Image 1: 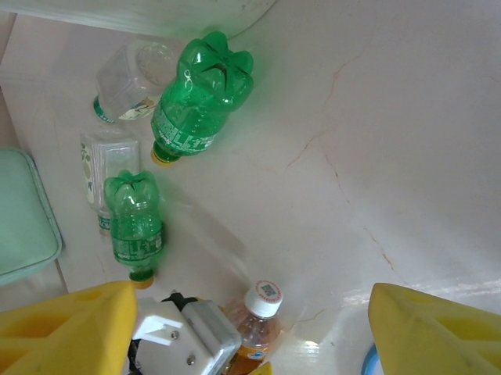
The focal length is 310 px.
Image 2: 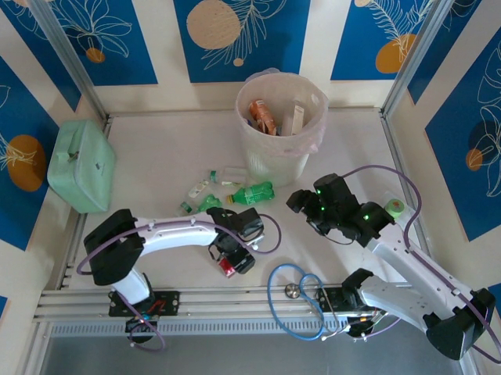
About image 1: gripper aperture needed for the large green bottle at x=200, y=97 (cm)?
approximately 5cm
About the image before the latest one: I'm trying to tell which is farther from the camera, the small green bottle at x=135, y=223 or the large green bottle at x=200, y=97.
the small green bottle
